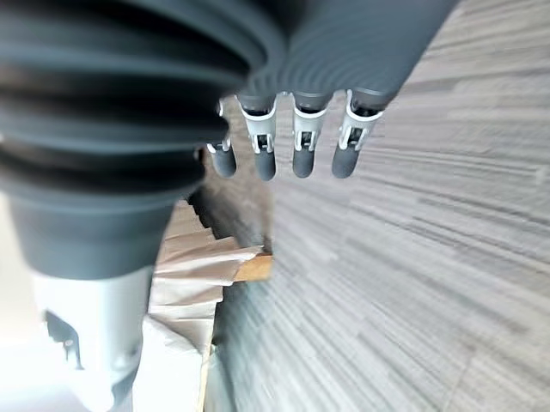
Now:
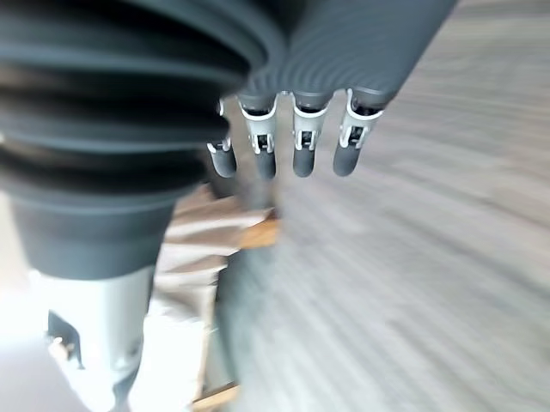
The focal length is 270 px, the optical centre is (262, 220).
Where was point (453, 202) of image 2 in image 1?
[390, 228]
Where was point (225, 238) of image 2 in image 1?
[224, 271]
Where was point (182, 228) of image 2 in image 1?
[185, 265]
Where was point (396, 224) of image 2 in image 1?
[355, 250]
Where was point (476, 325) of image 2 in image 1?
[419, 329]
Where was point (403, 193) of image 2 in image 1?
[357, 224]
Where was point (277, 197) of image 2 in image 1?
[270, 235]
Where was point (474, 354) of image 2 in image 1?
[421, 356]
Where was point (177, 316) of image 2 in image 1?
[178, 347]
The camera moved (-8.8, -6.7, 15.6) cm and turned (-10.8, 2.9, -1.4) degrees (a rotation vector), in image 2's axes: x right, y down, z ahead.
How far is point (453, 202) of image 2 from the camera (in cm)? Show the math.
Same point in image 1: (390, 228)
Lens distortion: small
Corrected for the turn = (390, 228) rotated by (10.8, -2.9, 1.4) degrees = (375, 180)
Disparity in x = 375 - 453 = -78 px
Pixels from centre = 375 - 262 = 113 px
Depth = (focal length · move right - pixels from centre · move ahead) / disparity = (270 · (-8.8) - 113 · 15.6) / (-78) = (-2376 - 1762.8) / (-78) = -4138.8 / (-78) = 53.1 cm
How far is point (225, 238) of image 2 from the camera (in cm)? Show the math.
Same point in image 1: (224, 271)
Lens distortion: small
Corrected for the turn = (224, 271) rotated by (10.8, -2.9, 1.4) degrees = (210, 219)
Disparity in y = 219 - 238 = -19 px
Pixels from centre = 219 - 220 = -1 px
Depth = (focal length · move down - pixels from centre · move ahead) / disparity = (270 · (-6.7) - (-1) · 15.6) / (-19) = (-1809 - (-15.6)) / (-19) = -1793.4 / (-19) = 94.4 cm
